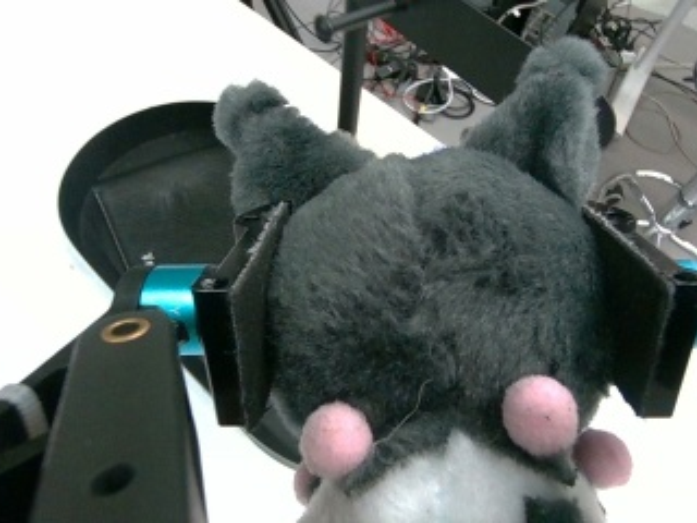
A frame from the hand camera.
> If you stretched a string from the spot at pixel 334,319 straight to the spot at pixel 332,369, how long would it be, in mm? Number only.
9
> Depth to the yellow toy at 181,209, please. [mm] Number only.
No yellow toy in this image
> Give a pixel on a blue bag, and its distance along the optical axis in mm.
No blue bag in view
